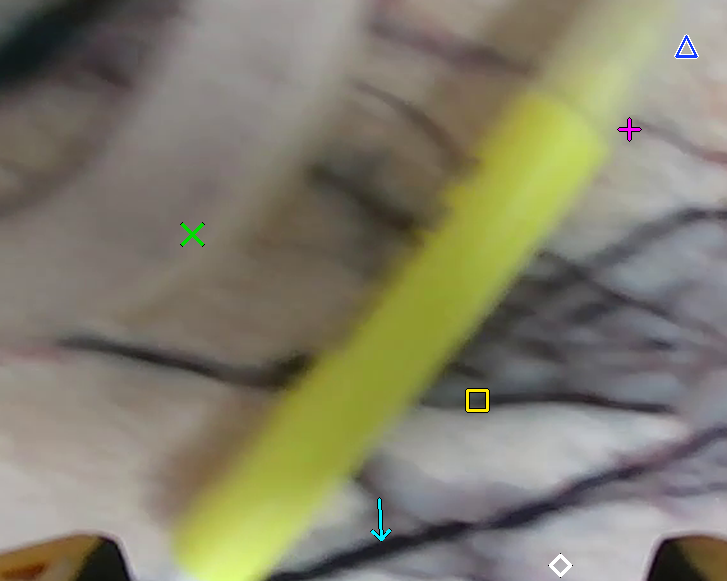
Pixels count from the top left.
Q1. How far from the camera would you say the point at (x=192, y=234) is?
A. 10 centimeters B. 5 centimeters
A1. A

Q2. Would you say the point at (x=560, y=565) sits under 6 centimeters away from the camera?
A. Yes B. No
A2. B

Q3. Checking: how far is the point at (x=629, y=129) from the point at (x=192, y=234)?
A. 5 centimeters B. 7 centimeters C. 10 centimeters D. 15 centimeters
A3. B

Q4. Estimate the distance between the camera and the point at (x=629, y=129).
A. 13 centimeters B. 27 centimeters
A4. A

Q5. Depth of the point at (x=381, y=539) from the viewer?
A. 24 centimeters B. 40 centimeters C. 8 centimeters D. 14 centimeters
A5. D

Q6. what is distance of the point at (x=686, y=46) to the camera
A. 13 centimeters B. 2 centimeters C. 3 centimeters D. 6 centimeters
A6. A

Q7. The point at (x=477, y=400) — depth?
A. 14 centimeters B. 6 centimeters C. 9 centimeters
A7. A

